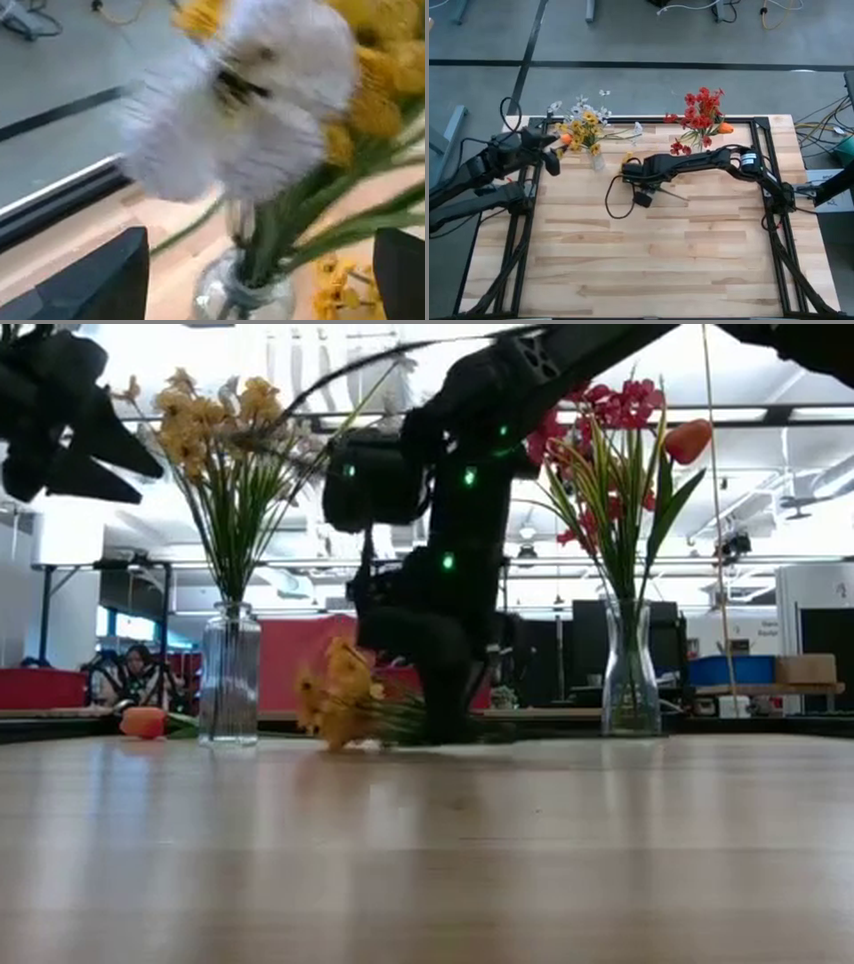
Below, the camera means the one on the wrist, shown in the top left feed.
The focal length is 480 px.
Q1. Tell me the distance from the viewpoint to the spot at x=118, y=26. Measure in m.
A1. 2.404 meters

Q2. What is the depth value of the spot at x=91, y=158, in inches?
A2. 66.3 inches

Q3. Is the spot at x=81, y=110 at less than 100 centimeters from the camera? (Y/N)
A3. N

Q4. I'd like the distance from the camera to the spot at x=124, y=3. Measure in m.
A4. 2.590 meters

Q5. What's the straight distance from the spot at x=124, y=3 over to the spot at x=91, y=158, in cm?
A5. 123.1 centimeters

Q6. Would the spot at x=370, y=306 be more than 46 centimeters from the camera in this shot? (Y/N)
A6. N

